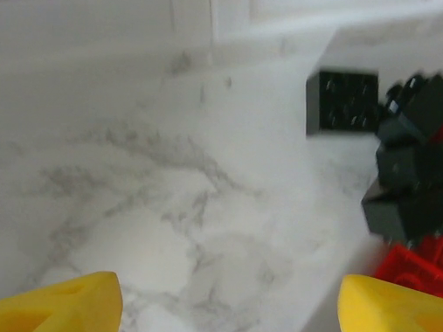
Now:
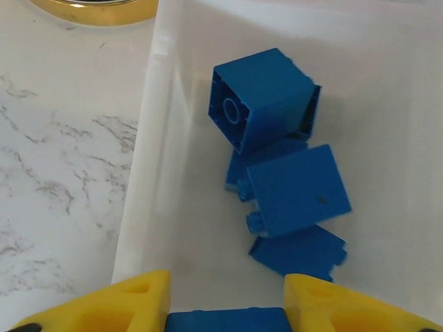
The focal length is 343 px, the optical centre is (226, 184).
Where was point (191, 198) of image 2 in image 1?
out of view
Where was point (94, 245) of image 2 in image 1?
out of view
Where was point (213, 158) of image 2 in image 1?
out of view
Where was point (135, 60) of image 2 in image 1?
out of view
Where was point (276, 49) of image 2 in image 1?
out of view
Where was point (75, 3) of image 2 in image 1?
out of view
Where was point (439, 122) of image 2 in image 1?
out of view
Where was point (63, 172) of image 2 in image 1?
out of view
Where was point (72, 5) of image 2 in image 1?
out of view
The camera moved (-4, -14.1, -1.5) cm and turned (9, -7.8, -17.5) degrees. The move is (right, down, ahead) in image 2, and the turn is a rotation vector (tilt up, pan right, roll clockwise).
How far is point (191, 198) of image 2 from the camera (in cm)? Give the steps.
Match in image 1: out of view, so can't triangulate
Depth by eye ≈ 20.8 cm
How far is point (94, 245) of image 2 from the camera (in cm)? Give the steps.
Match in image 1: out of view, so can't triangulate
Depth by eye ≈ 20.6 cm
